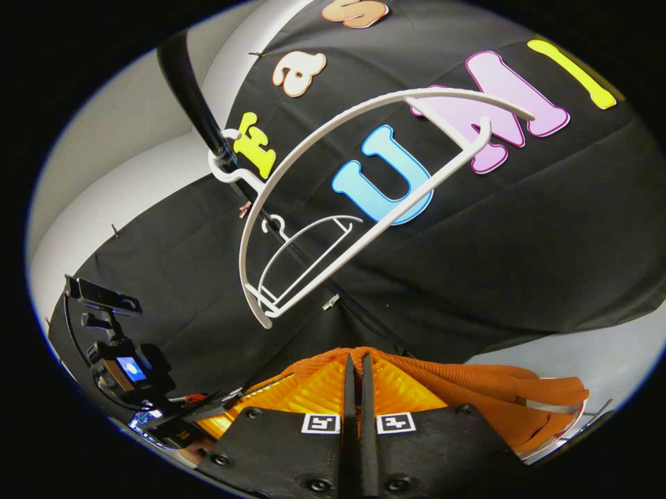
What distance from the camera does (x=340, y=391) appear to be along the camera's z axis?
3.49 inches

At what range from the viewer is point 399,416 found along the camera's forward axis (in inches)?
2.30

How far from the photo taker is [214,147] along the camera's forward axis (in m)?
0.17

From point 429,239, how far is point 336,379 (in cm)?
64.4

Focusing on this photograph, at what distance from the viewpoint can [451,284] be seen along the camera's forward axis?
703mm

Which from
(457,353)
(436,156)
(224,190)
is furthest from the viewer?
(224,190)

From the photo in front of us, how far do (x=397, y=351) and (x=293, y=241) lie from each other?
3.038 feet

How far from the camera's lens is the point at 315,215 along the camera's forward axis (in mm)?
909

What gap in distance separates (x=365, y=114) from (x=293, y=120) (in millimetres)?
303

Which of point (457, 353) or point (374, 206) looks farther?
point (457, 353)

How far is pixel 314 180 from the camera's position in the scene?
802 mm

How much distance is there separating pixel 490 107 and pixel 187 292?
140.1 cm

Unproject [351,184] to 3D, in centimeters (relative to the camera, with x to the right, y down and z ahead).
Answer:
(5.8, -24.7, 71.5)

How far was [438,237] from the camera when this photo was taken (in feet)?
2.08

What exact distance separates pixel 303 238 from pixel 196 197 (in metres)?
0.73

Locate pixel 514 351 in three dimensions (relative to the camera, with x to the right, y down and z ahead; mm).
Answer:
(862, 567, 694)

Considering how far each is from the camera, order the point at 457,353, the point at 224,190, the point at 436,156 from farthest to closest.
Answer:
the point at 224,190 > the point at 457,353 > the point at 436,156

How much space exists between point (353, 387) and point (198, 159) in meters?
1.78

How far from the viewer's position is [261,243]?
116.0 cm

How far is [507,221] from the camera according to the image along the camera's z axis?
46.1 cm

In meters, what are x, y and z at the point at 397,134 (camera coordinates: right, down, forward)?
(0.168, -0.364, 0.522)

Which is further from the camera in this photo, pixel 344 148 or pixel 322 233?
pixel 322 233

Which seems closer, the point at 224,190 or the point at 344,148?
the point at 344,148
